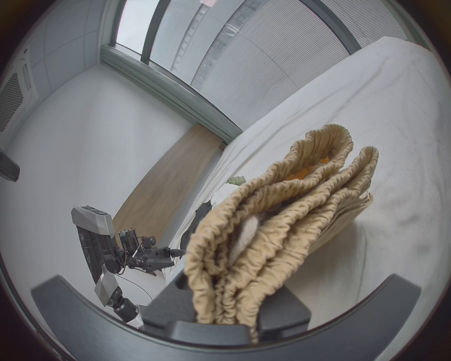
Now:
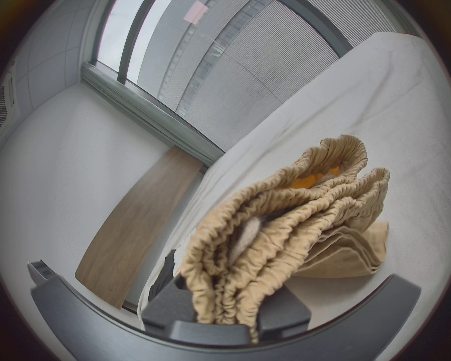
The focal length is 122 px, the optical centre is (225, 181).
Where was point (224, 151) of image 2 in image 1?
[242, 130]
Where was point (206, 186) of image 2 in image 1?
[228, 157]
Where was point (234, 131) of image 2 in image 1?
[253, 112]
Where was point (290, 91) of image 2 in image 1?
[304, 80]
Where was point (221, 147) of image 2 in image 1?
[239, 126]
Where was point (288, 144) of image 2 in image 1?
[298, 122]
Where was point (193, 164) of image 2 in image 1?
[214, 140]
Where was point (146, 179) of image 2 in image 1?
[174, 150]
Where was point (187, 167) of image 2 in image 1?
[209, 142]
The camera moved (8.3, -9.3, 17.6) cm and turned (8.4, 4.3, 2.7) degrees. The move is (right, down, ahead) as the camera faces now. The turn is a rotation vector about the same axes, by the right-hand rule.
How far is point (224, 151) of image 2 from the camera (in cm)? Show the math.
Match in image 1: (242, 130)
Lens distortion: small
With the camera's turn undone = (242, 130) rotated by (-8.4, -4.3, -2.7) degrees = (230, 150)
Disparity in x = 230 - 224 = 6 px, too small to triangulate
Estimated depth ≈ 124.5 cm
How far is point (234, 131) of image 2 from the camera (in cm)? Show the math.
Match in image 1: (253, 112)
Lens distortion: too large to triangulate
Estimated depth ≈ 106.6 cm
